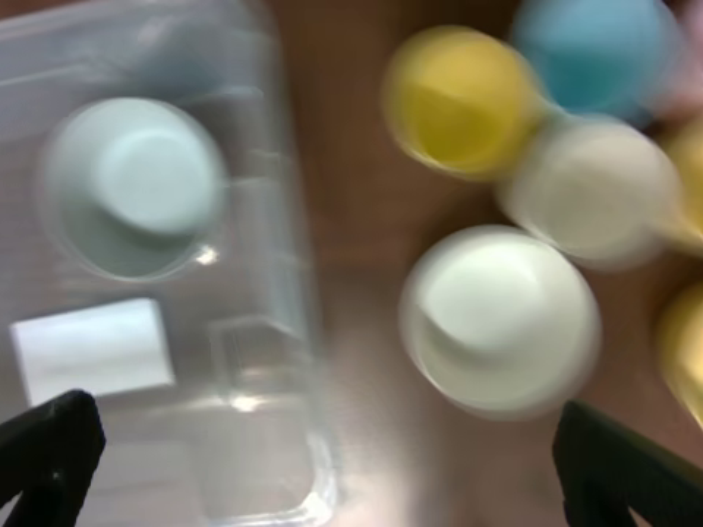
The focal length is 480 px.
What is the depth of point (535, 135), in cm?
27.7
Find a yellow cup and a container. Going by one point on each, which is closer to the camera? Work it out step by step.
Yellow cup: at (463, 101), depth ~ 27.8 cm
Container: at (218, 460), depth ~ 38.6 cm
Depths: 27.8 < 38.6
Closer to the camera: yellow cup
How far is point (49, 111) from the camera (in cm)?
36.4
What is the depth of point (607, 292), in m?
0.35
